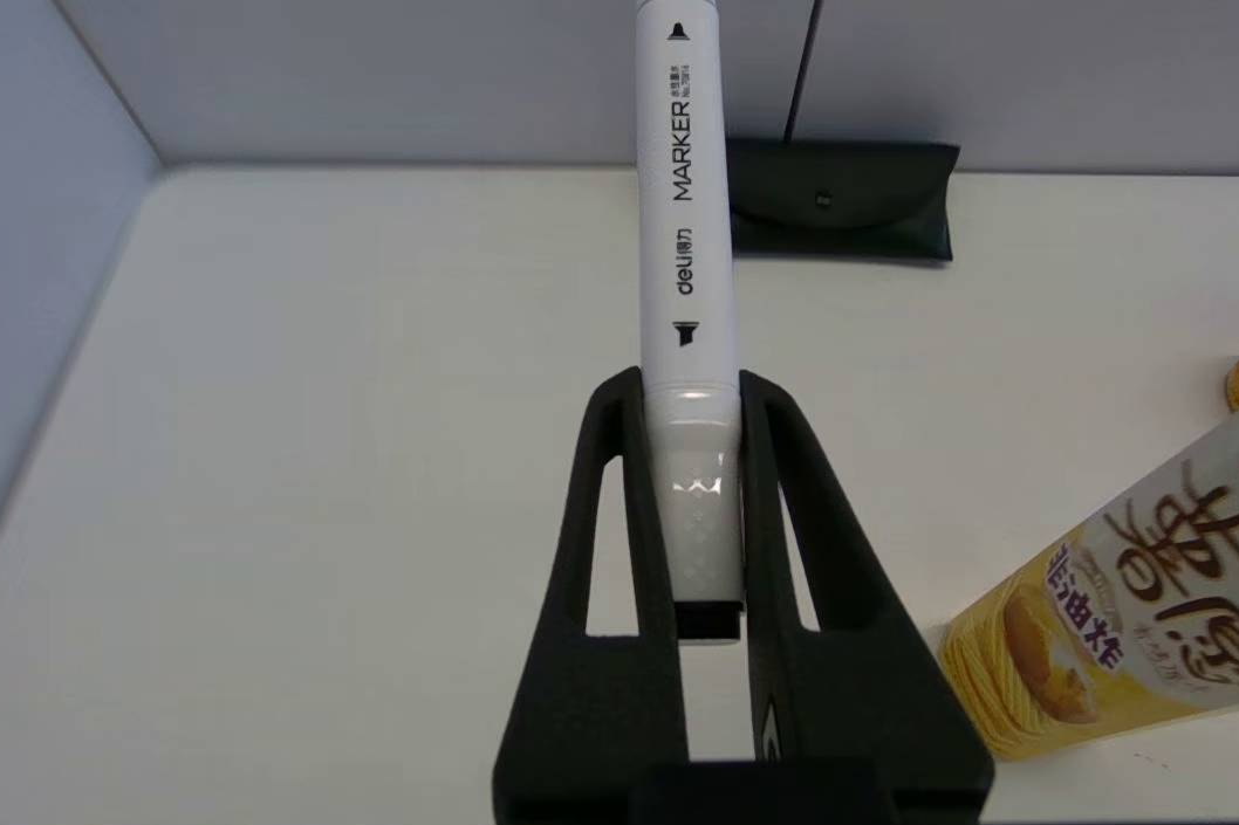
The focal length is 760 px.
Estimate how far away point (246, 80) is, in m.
0.45
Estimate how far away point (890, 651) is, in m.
0.08
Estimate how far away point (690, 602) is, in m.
0.11
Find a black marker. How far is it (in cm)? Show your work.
Location: (680, 221)
Edges: (640, 321), (734, 316)
Size in the image = √((734 − 640)² + (321 − 316)²) = 94 px
Actual size ≈ 1.5 cm
Depth = focal length × actual size ÷ size in the image = 760 × 1.5 ÷ 94 = 12.1 cm
